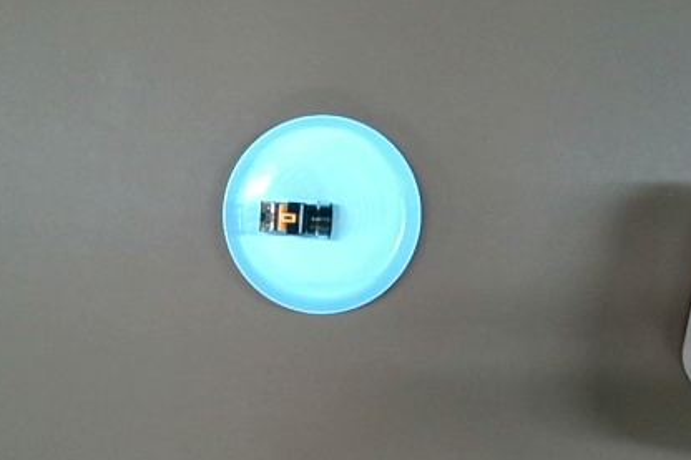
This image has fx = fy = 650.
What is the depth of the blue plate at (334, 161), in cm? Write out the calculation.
Physical size ≈ 18.6 cm
Opposite edges: (322, 115), (322, 313)
Size in the image = 313 - 115 = 198 px
Depth = focal length · physical size / size in the image = 650 · 18.6 / 198 = 61.1 cm
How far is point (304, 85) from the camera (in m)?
0.615
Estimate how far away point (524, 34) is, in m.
0.608
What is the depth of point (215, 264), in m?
0.626
